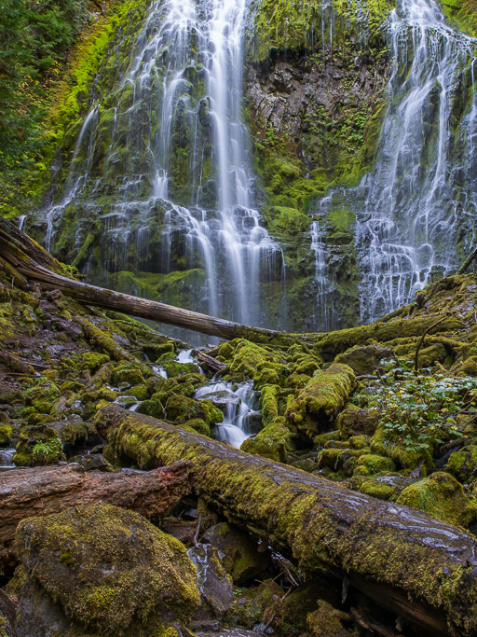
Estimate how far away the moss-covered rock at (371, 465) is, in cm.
344.2
